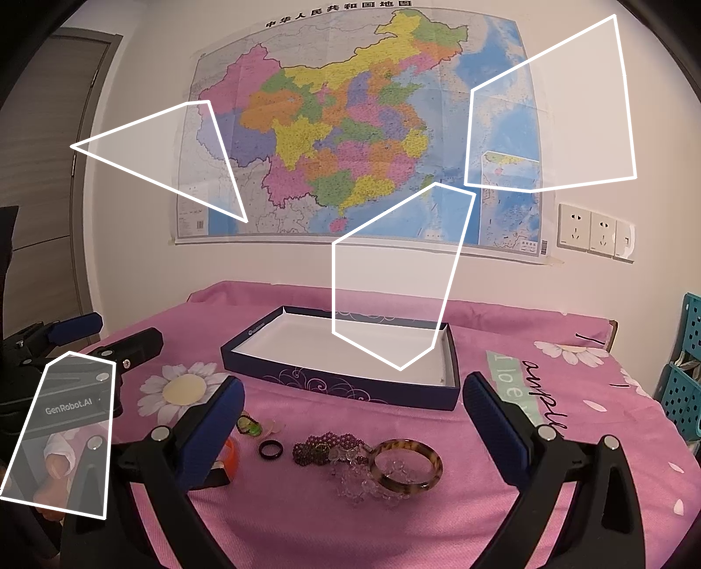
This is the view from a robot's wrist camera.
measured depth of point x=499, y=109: 0.371 meters
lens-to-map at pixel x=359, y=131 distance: 0.455 meters
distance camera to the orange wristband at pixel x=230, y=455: 0.183 meters
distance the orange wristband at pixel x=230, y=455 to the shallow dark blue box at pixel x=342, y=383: 0.143 meters
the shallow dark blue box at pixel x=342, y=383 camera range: 0.284 meters
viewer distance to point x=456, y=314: 0.492 meters
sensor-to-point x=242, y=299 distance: 0.597 meters
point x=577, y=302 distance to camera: 0.435 meters
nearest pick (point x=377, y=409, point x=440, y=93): point x=377, y=409
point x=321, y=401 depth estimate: 0.283 meters
